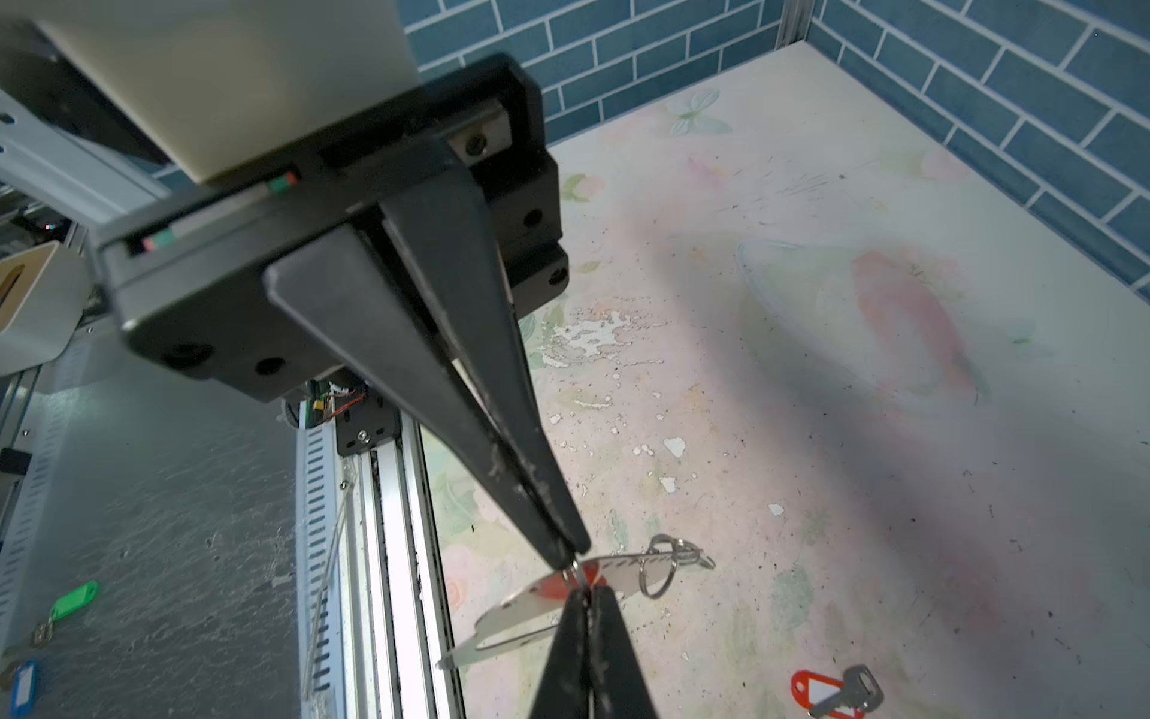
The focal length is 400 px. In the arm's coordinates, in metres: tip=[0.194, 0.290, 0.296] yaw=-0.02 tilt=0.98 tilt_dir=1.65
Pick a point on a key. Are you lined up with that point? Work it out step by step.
Key: pixel (860, 695)
Where the gripper would land, going straight down: (632, 615)
Gap right in the image ≈ 0.163 m
Gap up in the image ≈ -0.050 m
Image right, in the arm's axes = (cos(yaw), sin(yaw)) = (cos(-0.02), sin(-0.02)) = (1.000, -0.020)
Image up, in the arm's axes = (-sin(yaw), cos(yaw)) = (0.020, 1.000)
Move = gap right × image right + gap up × image up = 0.163 × (1.000, -0.020) + (-0.050) × (0.020, 1.000) = (0.162, -0.053) m
Target = tip + move = (0.194, 0.290) + (0.162, -0.053) = (0.356, 0.237) m
Distance to move = √(0.162² + (-0.053)²) = 0.170 m
Lined up (within 0.02 m)? 0.170 ≥ 0.02, so no
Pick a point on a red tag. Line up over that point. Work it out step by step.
Red tag: pixel (812, 687)
Where the gripper would land, going straight down: (632, 615)
Gap right in the image ≈ 0.131 m
Gap up in the image ≈ -0.045 m
Image right, in the arm's axes = (cos(yaw), sin(yaw)) = (cos(-0.02), sin(-0.02)) = (1.000, -0.020)
Image up, in the arm's axes = (-sin(yaw), cos(yaw)) = (0.020, 1.000)
Move = gap right × image right + gap up × image up = 0.131 × (1.000, -0.020) + (-0.045) × (0.020, 1.000) = (0.130, -0.048) m
Target = tip + move = (0.194, 0.290) + (0.130, -0.048) = (0.324, 0.242) m
Distance to move = √(0.130² + (-0.048)²) = 0.139 m
Already lined up (within 0.02 m)? 0.139 ≥ 0.02, so no
